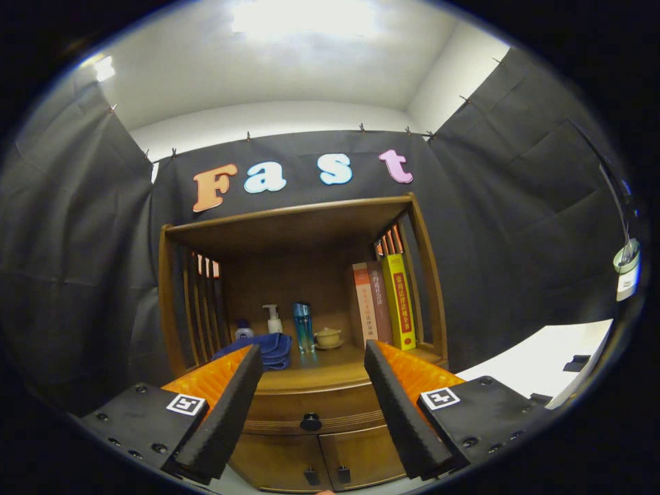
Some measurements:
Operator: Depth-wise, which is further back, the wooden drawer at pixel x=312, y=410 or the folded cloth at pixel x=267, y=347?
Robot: The folded cloth.
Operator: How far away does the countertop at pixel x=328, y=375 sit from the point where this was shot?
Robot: 0.440 m.
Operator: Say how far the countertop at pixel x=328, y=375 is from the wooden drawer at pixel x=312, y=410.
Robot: 0.108 m.
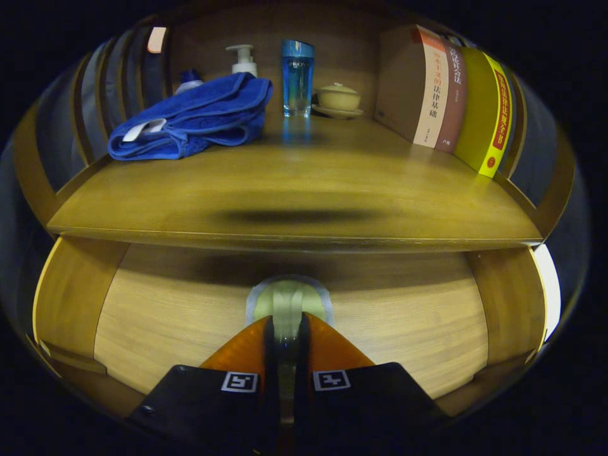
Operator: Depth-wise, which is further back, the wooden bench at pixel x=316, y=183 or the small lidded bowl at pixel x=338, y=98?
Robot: The small lidded bowl.
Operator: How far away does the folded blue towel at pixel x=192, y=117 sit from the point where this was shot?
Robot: 0.153 m.
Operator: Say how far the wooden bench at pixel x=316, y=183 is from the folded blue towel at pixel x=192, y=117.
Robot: 0.145 m.
